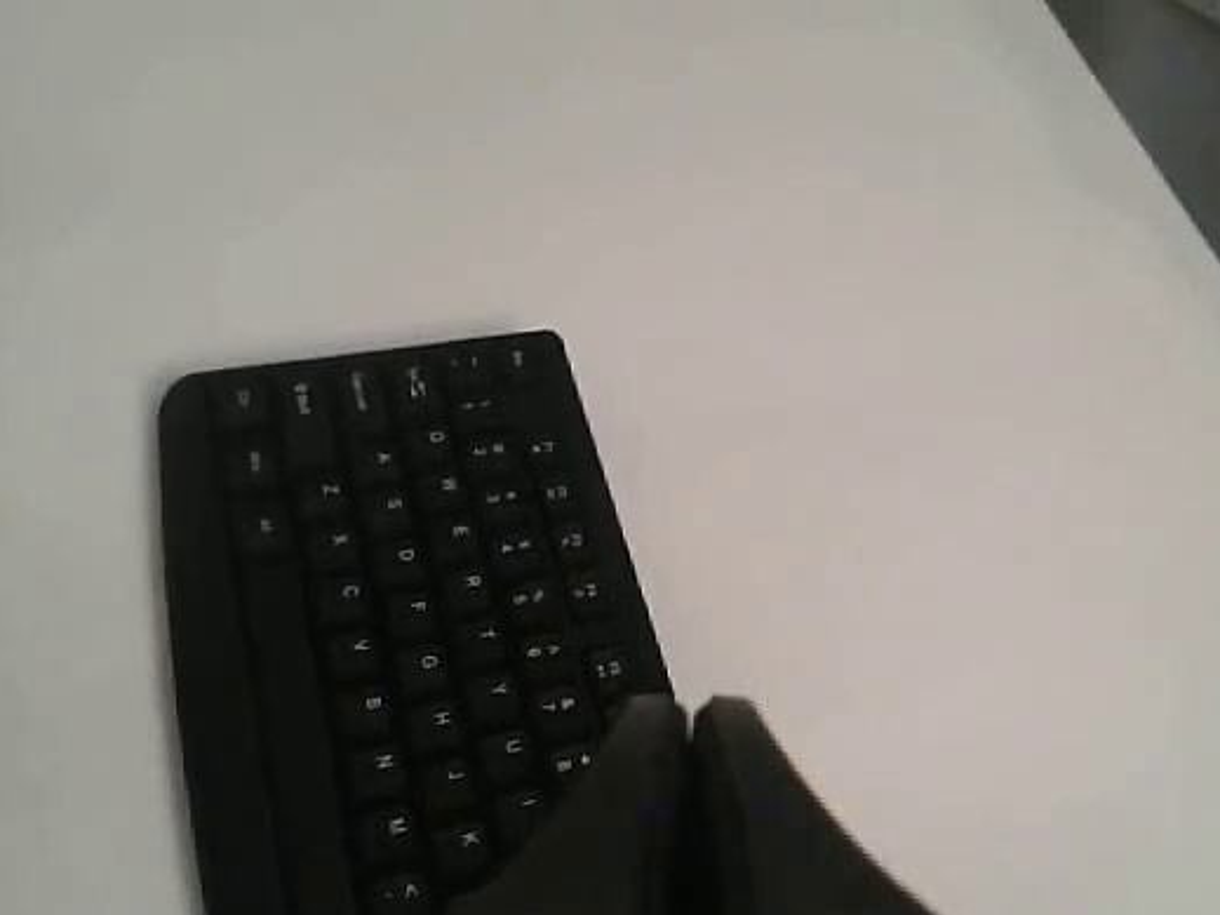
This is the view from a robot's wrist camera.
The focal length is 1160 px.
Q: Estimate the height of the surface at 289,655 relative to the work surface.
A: 0.019 m.
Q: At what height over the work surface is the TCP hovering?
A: 0.251 m.
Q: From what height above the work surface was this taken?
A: 0.369 m.
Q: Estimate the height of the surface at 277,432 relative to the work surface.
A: 0.016 m.
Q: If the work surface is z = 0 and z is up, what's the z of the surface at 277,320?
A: 0.000 m.
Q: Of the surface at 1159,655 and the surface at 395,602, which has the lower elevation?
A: The surface at 1159,655.
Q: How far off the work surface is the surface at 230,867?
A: 0.015 m.
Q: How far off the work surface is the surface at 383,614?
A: 0.018 m.
